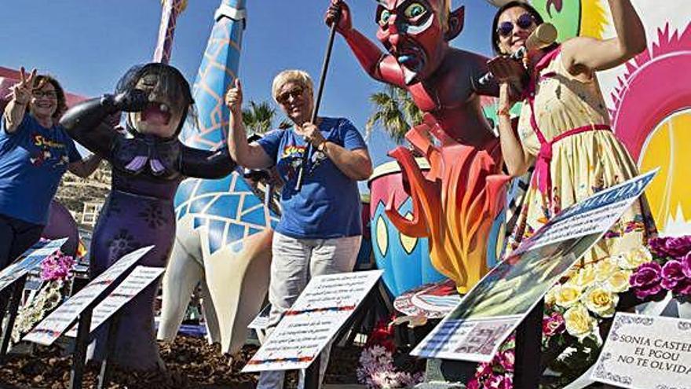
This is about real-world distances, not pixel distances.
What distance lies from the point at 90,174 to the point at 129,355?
1.25 m

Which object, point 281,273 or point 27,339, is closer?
point 27,339

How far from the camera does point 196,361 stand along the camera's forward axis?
14.8ft

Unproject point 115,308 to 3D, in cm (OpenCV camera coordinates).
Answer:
(-70, 34, 217)

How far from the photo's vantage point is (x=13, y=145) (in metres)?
4.07

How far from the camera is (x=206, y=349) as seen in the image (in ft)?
16.6

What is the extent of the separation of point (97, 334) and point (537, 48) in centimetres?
255

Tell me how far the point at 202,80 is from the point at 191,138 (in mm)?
558

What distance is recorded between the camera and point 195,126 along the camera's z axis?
232 inches

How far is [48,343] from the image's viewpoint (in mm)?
2033

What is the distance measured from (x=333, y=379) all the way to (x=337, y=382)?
57 millimetres

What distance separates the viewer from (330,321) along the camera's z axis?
1.47 meters

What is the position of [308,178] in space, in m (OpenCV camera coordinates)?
(-0.15, -0.07, 3.03)

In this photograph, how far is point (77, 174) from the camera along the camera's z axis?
4.30 m

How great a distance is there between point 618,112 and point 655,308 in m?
2.96

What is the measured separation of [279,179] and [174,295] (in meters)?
2.20

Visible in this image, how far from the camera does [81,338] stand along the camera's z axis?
7.29 feet

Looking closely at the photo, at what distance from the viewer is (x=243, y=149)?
10.3 feet

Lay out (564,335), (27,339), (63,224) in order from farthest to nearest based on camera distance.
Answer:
(63,224) → (27,339) → (564,335)

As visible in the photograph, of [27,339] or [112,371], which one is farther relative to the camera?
[112,371]

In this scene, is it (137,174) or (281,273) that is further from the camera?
(137,174)

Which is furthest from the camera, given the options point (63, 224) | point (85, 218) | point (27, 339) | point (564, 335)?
point (85, 218)

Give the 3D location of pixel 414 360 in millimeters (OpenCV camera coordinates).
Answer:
(363, 864, 3734)
